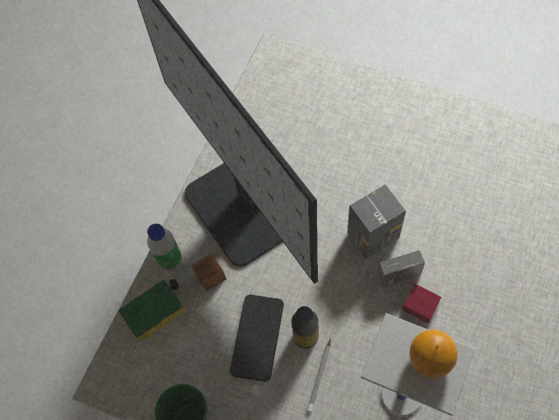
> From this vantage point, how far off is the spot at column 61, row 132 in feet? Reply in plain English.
The range from the camera to the spot at column 61, row 132 is 7.9 ft.
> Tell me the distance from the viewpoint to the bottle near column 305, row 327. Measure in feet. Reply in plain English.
Along the camera's viewing axis, the bottle near column 305, row 327 is 4.1 ft out.
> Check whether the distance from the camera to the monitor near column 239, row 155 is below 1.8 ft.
no
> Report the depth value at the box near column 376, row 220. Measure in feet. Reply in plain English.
Measured from the camera, the box near column 376, row 220 is 4.3 ft away.
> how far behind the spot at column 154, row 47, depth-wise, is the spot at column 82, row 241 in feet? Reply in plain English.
The depth offset of the spot at column 82, row 241 relative to the spot at column 154, row 47 is 2.9 ft.
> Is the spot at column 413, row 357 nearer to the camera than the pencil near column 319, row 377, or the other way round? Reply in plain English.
Of the pencil near column 319, row 377 and the spot at column 413, row 357, the camera is closer to the spot at column 413, row 357.
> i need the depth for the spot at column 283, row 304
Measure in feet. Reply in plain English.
The spot at column 283, row 304 appears at a camera distance of 4.5 ft.
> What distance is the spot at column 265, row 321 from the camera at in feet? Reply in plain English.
In this image, the depth of the spot at column 265, row 321 is roughly 4.5 ft.
